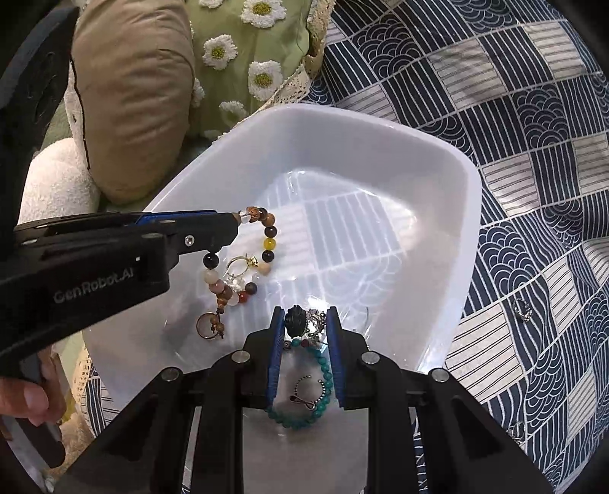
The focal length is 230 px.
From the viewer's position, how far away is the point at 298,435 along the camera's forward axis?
0.121 m

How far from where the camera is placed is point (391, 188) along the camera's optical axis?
20.3 centimetres

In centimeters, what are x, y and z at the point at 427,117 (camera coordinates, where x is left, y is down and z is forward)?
(-14.4, -15.6, 21.0)

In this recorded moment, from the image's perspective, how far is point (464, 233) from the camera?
0.354ft

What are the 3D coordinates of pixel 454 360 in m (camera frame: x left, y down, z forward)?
(-0.110, 0.079, 0.131)

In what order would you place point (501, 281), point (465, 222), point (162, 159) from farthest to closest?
point (162, 159) > point (501, 281) > point (465, 222)

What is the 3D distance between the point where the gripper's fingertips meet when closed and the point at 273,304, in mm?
50

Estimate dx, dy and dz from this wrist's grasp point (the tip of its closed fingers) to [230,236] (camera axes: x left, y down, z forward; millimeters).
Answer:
(43, -46, 1)

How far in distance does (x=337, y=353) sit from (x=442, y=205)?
13.9 cm

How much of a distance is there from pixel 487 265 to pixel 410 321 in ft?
0.391

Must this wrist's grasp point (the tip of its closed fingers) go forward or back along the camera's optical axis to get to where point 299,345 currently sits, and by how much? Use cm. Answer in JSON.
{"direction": "forward", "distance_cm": 2.4}

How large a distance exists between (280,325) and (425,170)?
0.165 meters

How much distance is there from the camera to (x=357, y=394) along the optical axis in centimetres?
6.5

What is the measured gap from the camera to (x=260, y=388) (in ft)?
0.215

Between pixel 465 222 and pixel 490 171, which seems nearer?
pixel 465 222

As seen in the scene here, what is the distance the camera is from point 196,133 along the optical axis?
27.9 cm

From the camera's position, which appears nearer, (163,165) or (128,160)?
(128,160)

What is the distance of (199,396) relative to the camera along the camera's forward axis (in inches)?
2.53

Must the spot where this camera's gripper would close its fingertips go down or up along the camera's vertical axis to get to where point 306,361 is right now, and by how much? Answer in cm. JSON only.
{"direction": "down", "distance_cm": 3.8}

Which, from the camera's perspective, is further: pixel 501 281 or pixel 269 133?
pixel 269 133

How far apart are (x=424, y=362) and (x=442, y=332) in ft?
0.052

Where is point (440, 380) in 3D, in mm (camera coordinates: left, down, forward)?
(-49, 45, 64)

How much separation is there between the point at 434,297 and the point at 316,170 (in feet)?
0.593

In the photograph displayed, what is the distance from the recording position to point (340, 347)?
0.297 ft

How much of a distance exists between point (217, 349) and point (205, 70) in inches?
11.29

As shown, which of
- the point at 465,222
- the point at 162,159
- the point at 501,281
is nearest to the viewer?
the point at 465,222

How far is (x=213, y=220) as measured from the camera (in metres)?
0.116
